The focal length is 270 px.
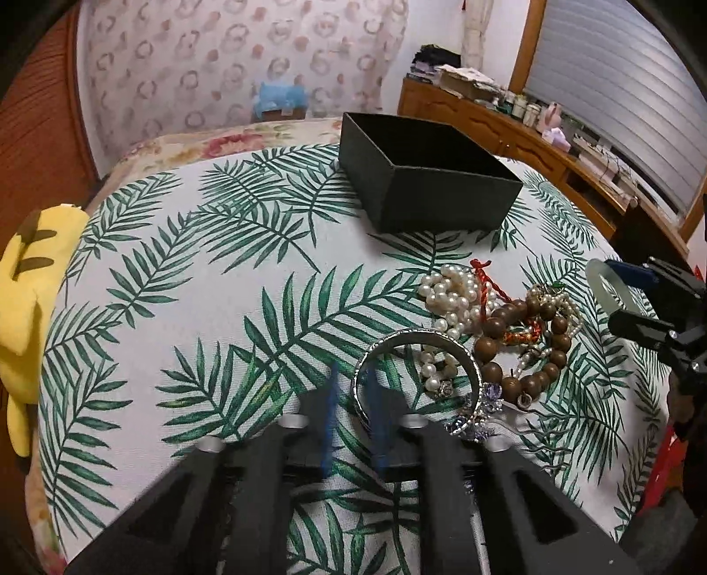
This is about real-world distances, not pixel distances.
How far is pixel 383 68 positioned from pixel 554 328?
227.7 centimetres

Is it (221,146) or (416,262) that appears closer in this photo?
(416,262)

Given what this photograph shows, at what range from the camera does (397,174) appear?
0.154 metres

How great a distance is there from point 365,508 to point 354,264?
0.140 metres

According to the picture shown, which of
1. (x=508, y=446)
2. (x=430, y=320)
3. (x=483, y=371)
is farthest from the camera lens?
(x=430, y=320)

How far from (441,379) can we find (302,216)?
0.150 metres

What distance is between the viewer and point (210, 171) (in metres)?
0.227

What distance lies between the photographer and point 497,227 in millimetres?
222

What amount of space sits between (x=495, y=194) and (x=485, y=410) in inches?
6.41

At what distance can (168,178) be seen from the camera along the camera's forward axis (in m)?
0.218

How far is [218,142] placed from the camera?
0.909m

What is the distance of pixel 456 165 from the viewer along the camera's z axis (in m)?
0.255

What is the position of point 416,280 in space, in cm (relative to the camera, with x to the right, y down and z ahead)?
(4.2, -1.3, 17.5)

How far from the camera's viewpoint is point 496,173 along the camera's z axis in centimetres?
20.7

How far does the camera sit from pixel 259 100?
1458mm

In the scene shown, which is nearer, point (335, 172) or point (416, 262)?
point (416, 262)

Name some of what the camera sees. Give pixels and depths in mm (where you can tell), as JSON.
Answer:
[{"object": "black open box", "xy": [424, 181], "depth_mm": 162}, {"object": "silver bangle", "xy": [416, 376]}, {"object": "pale green jade bangle", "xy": [599, 285]}, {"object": "bed", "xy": [212, 141], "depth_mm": 912}, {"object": "wooden sideboard", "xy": [530, 141], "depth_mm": 1000}, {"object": "yellow plush toy", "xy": [27, 283]}]

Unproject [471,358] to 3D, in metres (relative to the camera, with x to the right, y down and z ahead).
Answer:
(0.059, 0.029, 0.123)
